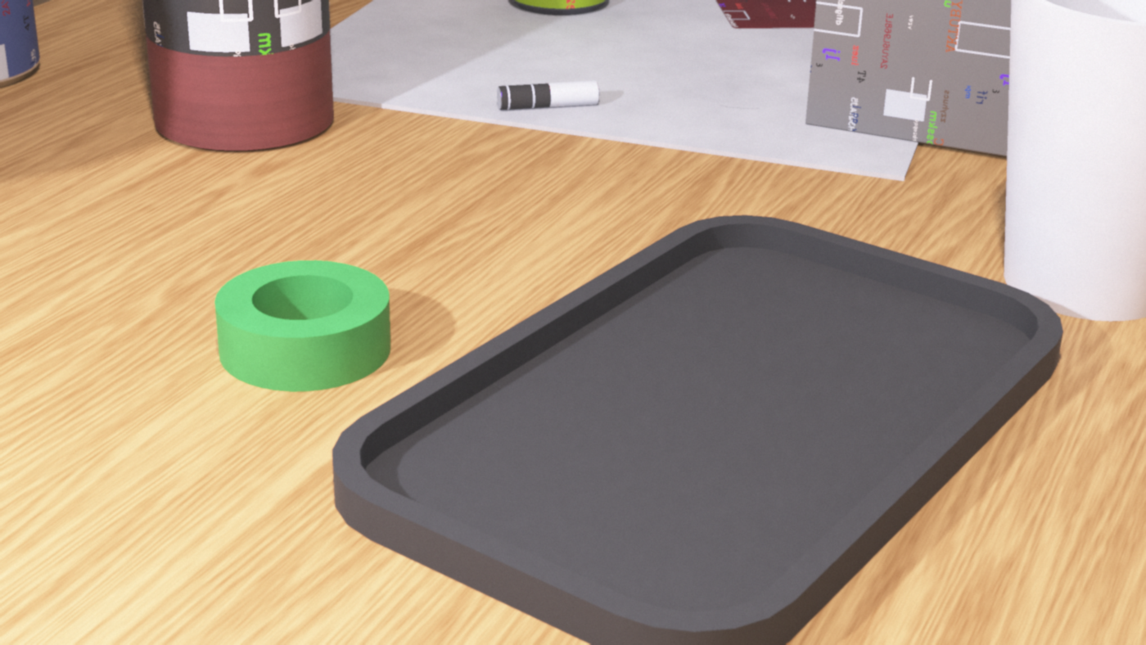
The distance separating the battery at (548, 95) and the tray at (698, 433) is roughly 28 centimeters.
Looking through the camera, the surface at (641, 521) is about 46 centimeters away.
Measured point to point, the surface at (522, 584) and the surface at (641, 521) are 5 centimeters apart.
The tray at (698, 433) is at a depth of 50 centimeters.
